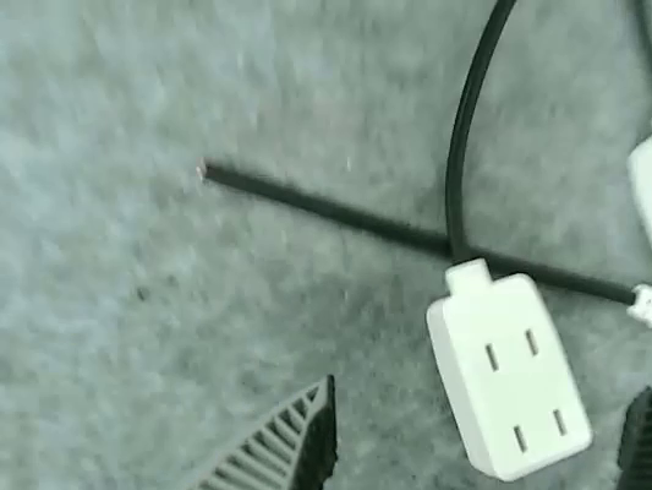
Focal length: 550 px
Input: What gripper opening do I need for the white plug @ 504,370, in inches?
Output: 1.3
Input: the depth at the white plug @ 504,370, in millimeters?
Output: 141
